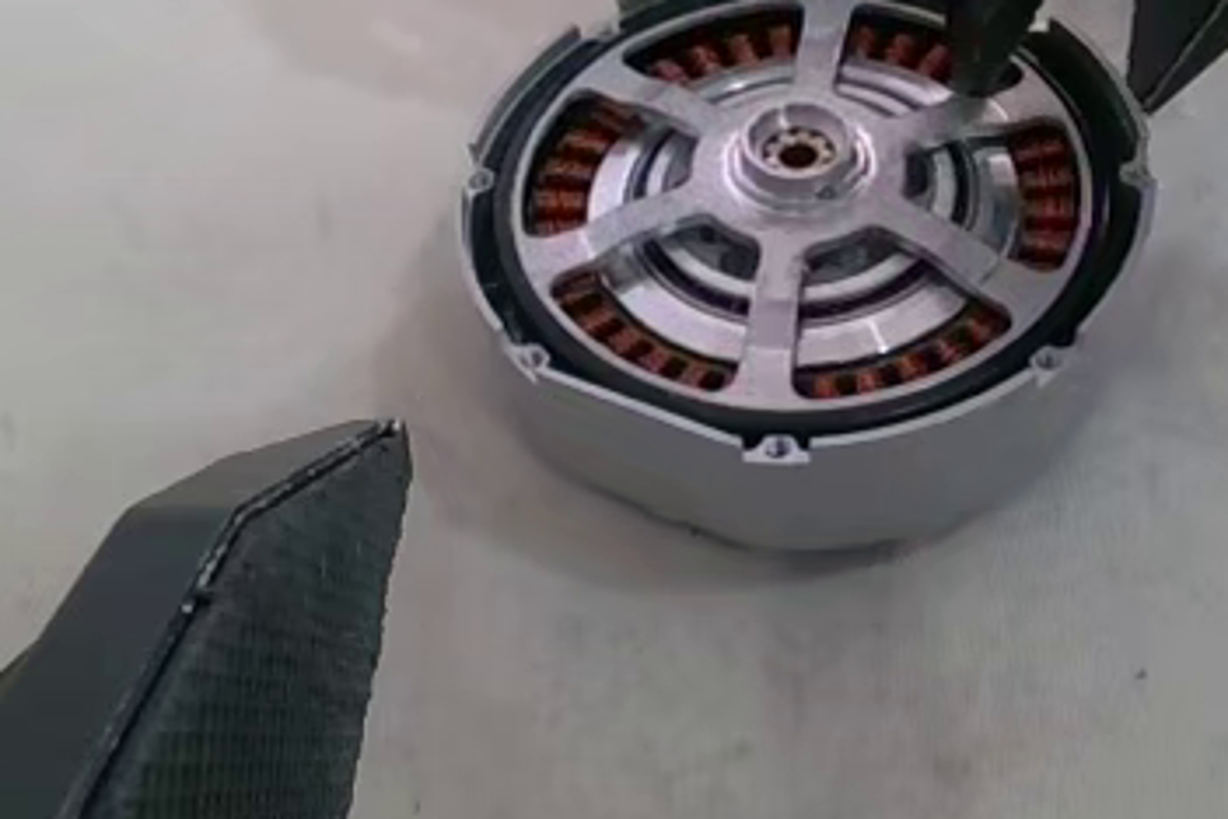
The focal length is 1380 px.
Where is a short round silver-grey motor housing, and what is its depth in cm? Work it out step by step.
Location: (799, 285)
Edges: (477, 142), (1084, 344)
Span in the image = √((1084 - 477)² + (344 - 142)²) = 640 px
True span ≈ 8.5 cm
Depth = focal length · true span / span in the image = 1380 · 8.5 / 640 = 18.3 cm
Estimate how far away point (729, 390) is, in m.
0.166
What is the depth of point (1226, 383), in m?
0.190
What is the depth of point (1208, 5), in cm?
18.0
